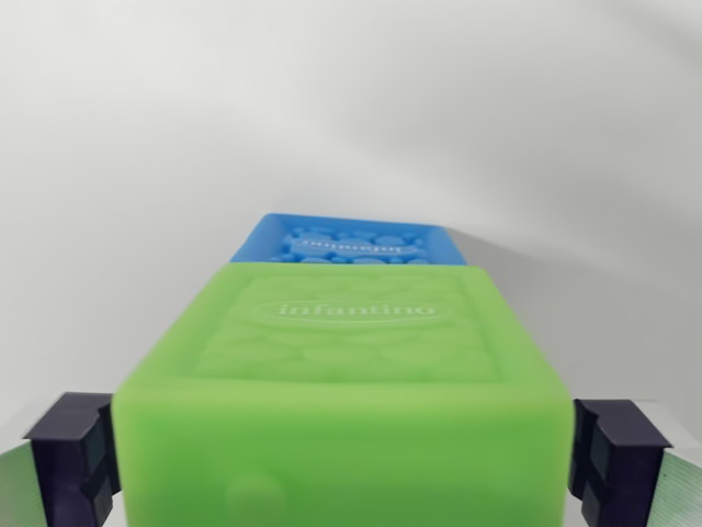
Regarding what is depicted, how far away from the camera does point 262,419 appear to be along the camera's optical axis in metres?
0.065

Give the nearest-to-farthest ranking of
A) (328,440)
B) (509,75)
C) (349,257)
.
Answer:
1. (328,440)
2. (349,257)
3. (509,75)

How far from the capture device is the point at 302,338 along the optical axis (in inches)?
3.14

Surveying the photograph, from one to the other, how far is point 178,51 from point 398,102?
61 mm

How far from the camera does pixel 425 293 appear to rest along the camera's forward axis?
0.318 feet

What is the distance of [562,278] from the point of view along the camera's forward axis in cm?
16.9

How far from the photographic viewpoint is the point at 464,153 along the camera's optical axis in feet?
0.518

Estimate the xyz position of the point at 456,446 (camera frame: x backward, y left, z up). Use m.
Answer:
(-0.067, -0.012, -0.022)

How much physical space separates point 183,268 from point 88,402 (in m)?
0.071

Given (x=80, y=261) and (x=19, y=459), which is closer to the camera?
(x=19, y=459)

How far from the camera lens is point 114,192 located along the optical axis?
16.1 centimetres

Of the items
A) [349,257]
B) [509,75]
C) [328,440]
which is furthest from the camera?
[509,75]

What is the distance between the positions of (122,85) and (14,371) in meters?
0.096

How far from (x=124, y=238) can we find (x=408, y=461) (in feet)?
0.416

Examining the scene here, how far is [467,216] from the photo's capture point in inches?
6.42

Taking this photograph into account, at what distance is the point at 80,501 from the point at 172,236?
89 millimetres

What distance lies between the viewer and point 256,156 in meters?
0.158

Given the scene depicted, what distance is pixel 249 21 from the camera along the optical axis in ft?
0.486

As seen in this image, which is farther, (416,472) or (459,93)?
(459,93)

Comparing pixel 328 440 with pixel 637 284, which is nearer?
pixel 328 440

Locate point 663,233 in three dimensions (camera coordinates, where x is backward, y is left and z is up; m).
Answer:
(-0.165, -0.089, 0.009)

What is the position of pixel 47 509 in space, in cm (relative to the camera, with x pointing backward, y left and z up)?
(-8.9, 5.0, -3.9)

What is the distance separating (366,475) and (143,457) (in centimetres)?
2.7
